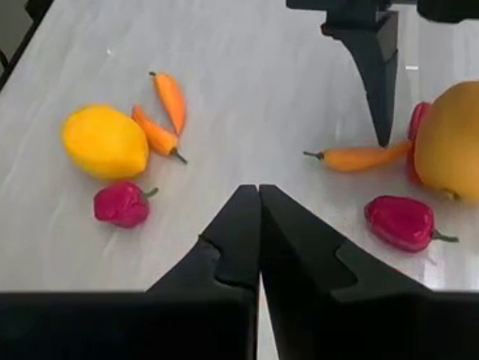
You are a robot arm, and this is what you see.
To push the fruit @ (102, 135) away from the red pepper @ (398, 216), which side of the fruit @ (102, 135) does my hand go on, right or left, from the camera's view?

right

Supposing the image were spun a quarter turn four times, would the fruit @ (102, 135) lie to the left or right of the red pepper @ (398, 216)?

left

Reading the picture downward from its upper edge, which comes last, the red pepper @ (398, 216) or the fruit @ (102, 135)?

the red pepper

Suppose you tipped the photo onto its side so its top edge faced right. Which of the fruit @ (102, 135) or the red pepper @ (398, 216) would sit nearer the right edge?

the fruit

